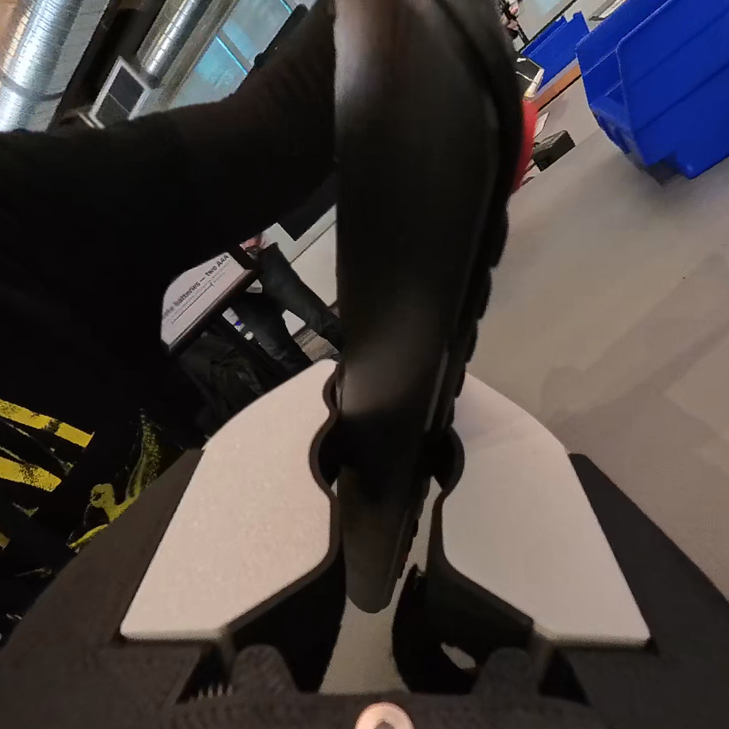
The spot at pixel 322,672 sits 213 millimetres from the camera.
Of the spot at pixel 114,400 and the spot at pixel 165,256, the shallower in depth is the spot at pixel 114,400.
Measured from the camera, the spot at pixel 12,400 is 329 millimetres away.
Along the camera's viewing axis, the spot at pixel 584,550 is 71 millimetres out.
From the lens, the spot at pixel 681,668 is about 55 millimetres away.
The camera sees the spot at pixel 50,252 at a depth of 376 millimetres.
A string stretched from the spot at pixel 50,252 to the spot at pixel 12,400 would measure 116 millimetres.
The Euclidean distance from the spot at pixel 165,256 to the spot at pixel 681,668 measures 454 millimetres.
